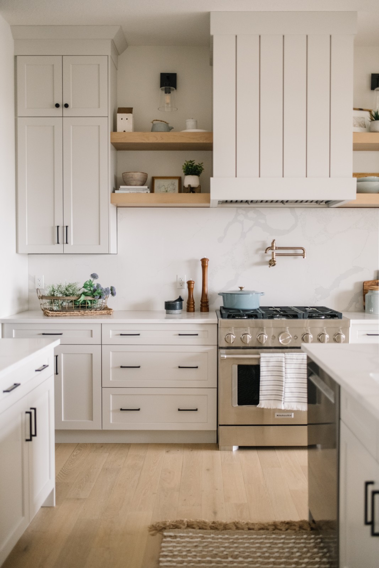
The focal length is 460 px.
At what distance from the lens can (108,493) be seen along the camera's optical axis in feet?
8.13

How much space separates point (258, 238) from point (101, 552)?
240cm

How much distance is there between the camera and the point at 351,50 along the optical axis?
3.11 meters

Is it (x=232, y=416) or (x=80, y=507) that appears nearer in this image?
(x=80, y=507)

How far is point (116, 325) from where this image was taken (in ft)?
10.3

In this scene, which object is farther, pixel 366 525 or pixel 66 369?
pixel 66 369

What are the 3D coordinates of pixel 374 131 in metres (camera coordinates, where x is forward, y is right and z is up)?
(3.37, 1.36, 1.12)

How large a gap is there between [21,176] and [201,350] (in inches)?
70.6

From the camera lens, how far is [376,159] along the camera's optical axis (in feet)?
11.7

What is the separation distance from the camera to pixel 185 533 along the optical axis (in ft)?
6.91

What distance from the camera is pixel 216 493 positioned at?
2.48 m

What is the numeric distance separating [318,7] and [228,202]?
139 cm

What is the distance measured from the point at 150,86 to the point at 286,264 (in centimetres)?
176

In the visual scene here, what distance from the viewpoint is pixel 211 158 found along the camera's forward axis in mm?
3590

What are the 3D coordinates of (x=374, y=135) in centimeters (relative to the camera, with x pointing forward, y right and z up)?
(328, 133, 107)

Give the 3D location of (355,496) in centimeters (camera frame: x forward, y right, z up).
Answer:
(146, 53, -68)

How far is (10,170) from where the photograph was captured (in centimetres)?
325

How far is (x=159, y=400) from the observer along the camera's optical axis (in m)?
3.13

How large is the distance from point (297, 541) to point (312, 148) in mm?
2371

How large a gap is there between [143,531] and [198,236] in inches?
84.3

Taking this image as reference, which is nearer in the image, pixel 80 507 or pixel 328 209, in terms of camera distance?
pixel 80 507

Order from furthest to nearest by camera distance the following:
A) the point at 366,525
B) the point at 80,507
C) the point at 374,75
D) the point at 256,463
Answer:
the point at 374,75 > the point at 256,463 > the point at 80,507 > the point at 366,525

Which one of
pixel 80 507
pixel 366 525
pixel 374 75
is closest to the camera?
pixel 366 525
